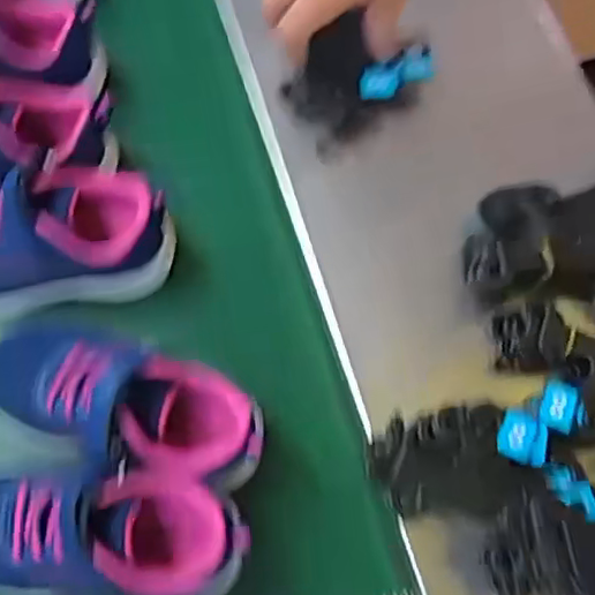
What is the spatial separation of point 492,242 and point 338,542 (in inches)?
8.13

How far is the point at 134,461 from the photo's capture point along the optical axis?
36.5cm

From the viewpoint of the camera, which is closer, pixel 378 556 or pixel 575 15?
pixel 378 556

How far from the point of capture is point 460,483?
1.325 ft

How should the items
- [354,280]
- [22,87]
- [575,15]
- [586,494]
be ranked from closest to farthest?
[586,494], [22,87], [354,280], [575,15]

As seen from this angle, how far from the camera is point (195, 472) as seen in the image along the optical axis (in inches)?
14.71

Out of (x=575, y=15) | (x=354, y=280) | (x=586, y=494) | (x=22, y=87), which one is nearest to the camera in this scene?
(x=586, y=494)

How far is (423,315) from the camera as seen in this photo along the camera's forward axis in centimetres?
80.9

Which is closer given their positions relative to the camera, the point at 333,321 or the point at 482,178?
the point at 333,321

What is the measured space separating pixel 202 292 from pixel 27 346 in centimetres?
13.1

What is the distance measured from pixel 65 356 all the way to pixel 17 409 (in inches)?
1.68

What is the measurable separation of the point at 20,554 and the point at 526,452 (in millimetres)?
275

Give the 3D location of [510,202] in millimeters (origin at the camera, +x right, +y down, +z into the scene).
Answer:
(137, -62, 464)

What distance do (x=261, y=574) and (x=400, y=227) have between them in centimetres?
47.8

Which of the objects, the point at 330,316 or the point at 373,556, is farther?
the point at 330,316

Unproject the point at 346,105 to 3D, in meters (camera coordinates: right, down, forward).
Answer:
(0.034, -0.137, 0.499)

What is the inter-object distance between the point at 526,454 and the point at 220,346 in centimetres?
20.4

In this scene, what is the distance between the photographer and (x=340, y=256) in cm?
79.1

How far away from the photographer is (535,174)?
0.805 meters

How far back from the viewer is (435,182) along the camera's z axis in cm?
79.8

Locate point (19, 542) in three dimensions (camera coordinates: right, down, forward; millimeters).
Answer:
(-144, 126, 353)

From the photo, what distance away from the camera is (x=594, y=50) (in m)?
1.258

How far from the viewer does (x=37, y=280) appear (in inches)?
17.06
